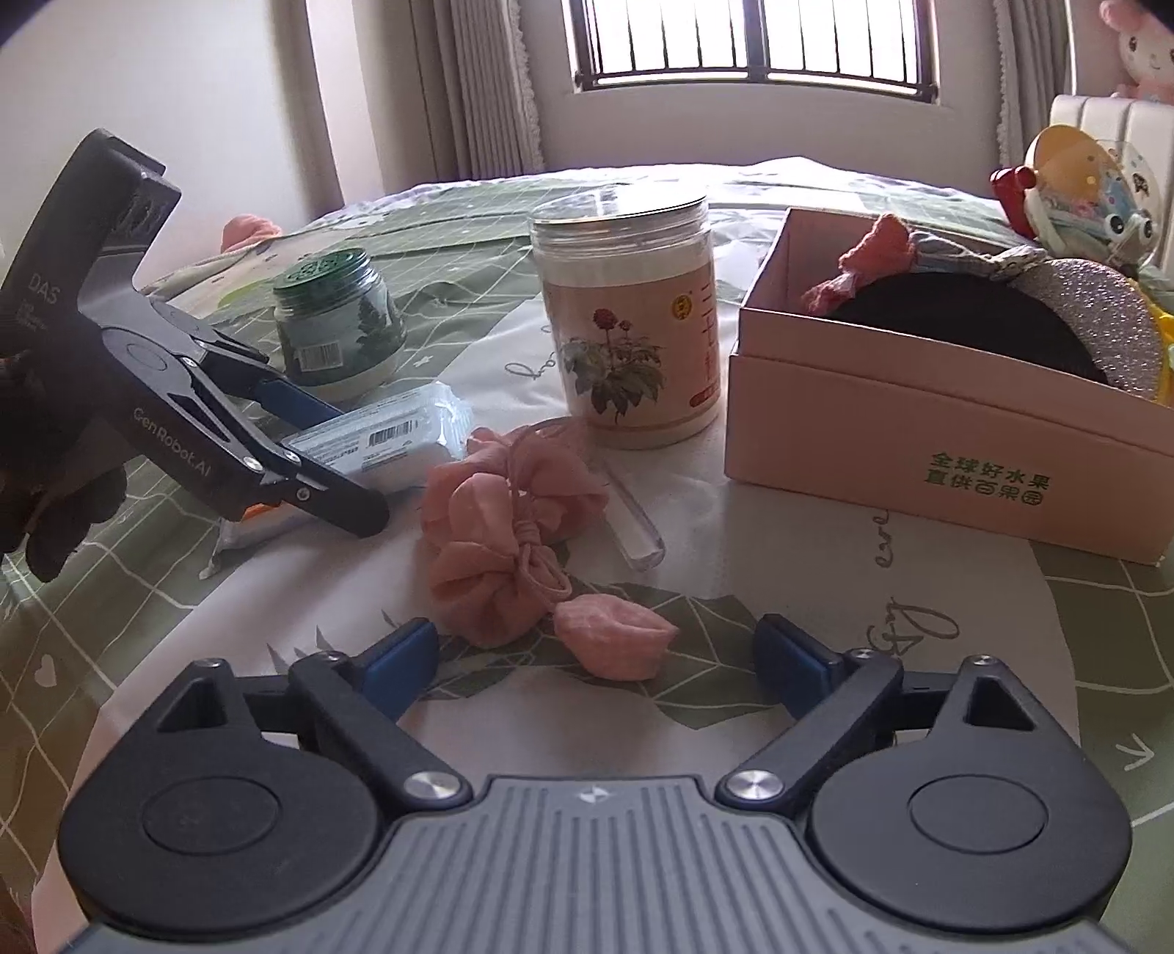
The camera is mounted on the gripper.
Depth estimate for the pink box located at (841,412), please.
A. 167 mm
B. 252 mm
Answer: A
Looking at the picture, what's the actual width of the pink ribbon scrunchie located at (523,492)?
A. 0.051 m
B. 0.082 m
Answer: A
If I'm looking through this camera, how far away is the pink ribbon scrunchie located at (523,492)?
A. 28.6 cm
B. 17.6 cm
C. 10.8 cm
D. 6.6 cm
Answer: B
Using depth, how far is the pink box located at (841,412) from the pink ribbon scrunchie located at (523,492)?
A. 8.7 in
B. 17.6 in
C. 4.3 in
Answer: C
